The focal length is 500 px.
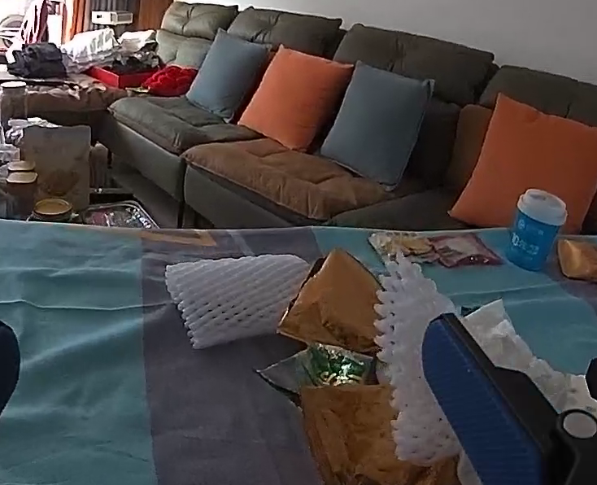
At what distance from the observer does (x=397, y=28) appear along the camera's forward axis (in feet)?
6.802

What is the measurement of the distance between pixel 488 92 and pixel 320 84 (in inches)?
25.97

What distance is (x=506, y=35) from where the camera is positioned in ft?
5.644

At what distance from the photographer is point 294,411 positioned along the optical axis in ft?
0.960

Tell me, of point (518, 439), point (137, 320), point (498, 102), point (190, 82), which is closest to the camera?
point (518, 439)

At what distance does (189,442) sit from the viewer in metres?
0.254

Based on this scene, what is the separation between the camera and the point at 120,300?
0.355 meters

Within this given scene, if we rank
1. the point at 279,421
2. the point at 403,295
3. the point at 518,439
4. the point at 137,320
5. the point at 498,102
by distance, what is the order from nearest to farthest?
the point at 518,439
the point at 403,295
the point at 279,421
the point at 137,320
the point at 498,102

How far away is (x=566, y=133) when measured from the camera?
4.226ft

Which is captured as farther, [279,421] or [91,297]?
[91,297]

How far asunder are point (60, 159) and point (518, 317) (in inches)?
39.61

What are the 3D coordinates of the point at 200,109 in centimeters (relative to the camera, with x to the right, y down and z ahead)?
(-44.9, -61.5, 223.2)

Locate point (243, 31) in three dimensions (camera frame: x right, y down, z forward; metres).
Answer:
(-0.268, -1.098, 2.442)

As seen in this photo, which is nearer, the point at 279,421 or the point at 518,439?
the point at 518,439

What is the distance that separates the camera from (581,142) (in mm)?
1259

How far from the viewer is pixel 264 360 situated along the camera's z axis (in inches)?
13.04

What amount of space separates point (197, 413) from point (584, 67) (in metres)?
1.822

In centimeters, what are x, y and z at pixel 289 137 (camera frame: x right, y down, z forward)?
(-3.4, -41.6, 195.9)

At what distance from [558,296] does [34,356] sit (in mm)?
474

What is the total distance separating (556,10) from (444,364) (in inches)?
75.95

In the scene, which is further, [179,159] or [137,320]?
[179,159]

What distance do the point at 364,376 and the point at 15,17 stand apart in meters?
5.007

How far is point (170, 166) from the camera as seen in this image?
1.923m
